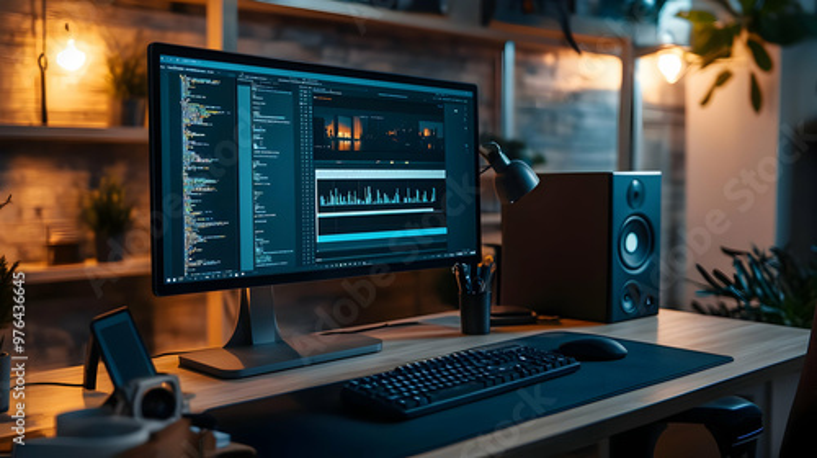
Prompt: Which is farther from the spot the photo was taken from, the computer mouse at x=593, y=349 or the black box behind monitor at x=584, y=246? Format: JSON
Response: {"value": "black box behind monitor"}

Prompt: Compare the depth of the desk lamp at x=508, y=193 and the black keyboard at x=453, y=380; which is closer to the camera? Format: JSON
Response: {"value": "black keyboard"}

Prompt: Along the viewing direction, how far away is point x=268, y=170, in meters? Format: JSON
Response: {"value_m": 1.95}

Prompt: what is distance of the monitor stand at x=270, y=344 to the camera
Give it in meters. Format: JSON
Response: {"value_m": 2.02}

